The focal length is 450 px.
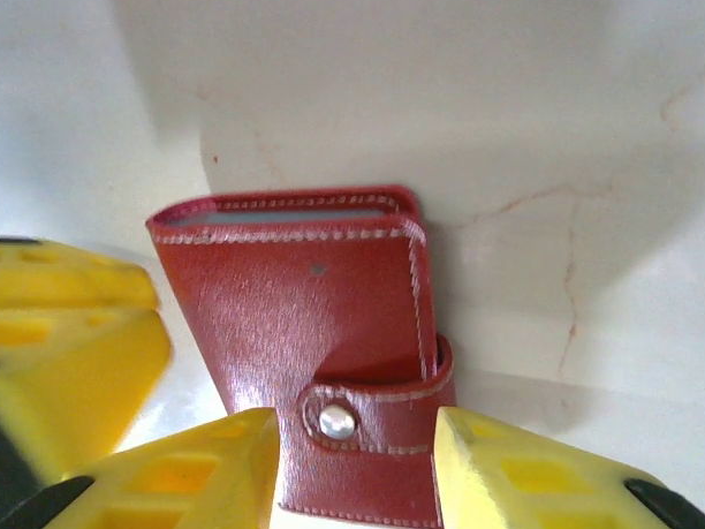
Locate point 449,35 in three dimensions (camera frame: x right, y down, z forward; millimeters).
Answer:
(18, -43, 85)

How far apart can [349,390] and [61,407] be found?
0.198 ft

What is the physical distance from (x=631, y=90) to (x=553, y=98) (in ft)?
0.041

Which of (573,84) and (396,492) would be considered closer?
(573,84)

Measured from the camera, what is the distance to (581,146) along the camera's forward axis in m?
0.085

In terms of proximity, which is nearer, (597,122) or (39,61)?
(597,122)

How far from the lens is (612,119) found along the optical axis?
0.265 feet

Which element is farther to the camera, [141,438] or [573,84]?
[141,438]

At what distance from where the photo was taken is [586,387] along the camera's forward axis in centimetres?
11.0

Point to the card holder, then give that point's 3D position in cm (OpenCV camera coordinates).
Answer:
(309, 304), at (-1.0, 1.0, 10.7)

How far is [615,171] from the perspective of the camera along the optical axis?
8.5 cm

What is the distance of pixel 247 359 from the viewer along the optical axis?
12.1 centimetres

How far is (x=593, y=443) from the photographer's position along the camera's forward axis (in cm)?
11.8

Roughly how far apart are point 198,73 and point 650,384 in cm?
13.0

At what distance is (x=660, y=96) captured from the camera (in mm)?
76

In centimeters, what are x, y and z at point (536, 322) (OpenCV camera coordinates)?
(4.4, 1.4, 10.7)

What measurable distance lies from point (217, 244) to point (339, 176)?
0.109ft

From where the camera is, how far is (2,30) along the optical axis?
130 mm
